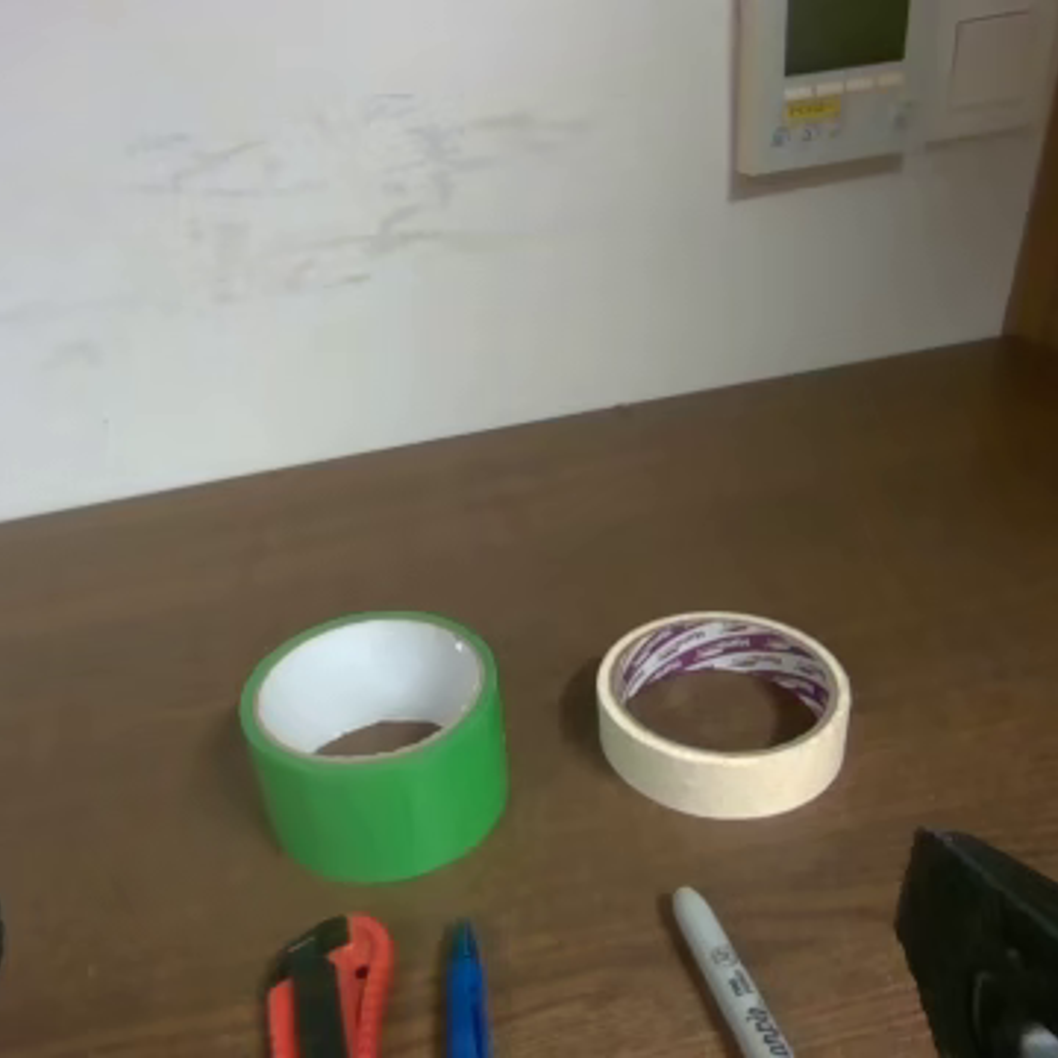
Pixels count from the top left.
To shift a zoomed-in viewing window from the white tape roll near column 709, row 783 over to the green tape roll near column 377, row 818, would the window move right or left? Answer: left
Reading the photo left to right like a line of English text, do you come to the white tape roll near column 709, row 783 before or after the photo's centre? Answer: after
